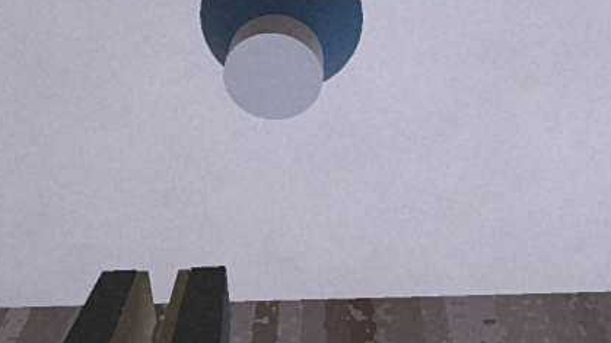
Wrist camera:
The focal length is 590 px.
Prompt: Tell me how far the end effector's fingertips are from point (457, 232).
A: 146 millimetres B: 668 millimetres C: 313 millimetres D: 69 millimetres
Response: C

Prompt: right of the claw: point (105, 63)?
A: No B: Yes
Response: A

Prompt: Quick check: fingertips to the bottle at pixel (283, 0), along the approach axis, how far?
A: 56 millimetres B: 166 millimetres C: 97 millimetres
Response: C

